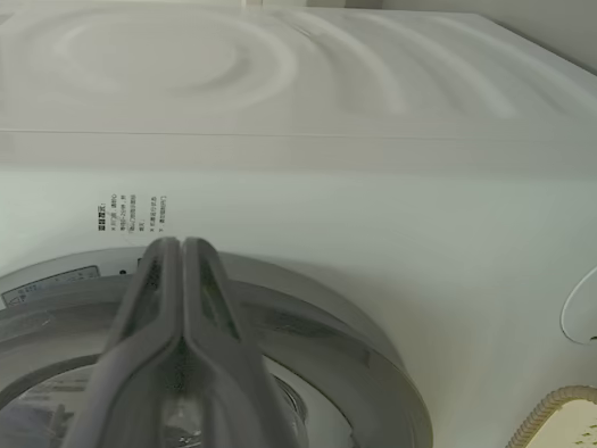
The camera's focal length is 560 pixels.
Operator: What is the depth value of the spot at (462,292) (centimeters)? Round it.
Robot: Approximately 46 centimeters.
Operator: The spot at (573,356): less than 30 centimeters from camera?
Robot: no
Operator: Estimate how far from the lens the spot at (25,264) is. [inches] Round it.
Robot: Around 14 inches.
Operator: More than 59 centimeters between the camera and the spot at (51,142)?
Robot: no
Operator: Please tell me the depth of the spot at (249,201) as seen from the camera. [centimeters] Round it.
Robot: Roughly 37 centimeters.
